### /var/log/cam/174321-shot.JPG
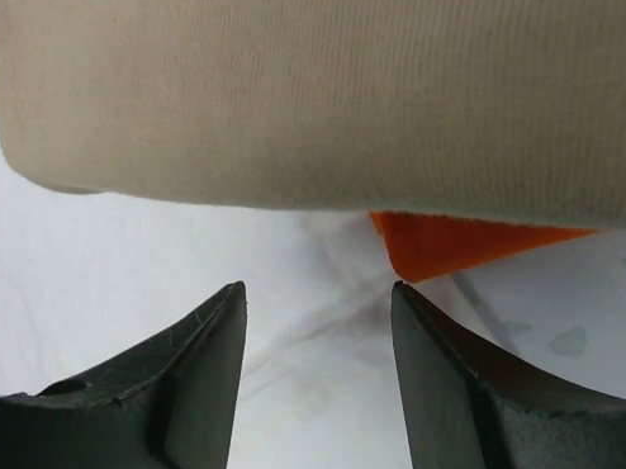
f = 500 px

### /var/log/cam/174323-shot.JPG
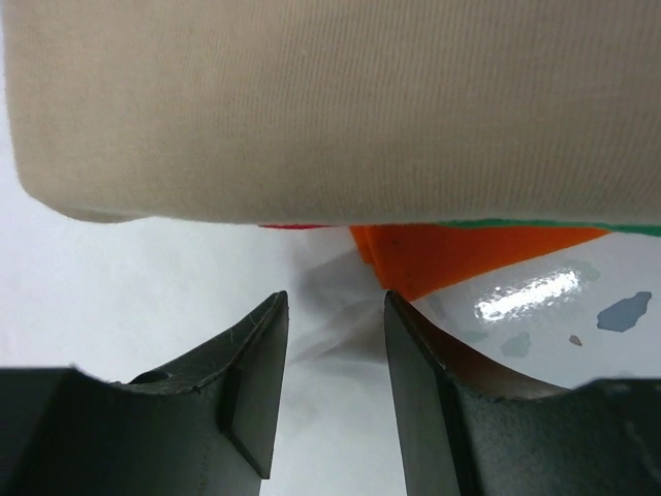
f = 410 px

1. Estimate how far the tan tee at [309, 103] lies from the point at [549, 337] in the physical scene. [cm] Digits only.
13.7
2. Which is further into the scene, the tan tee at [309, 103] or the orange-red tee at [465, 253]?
orange-red tee
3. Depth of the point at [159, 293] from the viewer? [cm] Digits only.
17.8
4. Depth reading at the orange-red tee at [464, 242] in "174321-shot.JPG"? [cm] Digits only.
13.5
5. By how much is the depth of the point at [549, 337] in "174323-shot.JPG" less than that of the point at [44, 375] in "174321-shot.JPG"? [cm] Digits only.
12.5
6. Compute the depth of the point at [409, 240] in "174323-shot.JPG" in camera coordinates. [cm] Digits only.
13.3
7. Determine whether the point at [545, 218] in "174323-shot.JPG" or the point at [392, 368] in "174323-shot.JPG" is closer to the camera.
point at [545, 218] in "174323-shot.JPG"
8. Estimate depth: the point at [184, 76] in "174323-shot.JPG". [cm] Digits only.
6.1
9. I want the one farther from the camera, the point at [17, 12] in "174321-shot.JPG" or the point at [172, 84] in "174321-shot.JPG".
point at [17, 12] in "174321-shot.JPG"
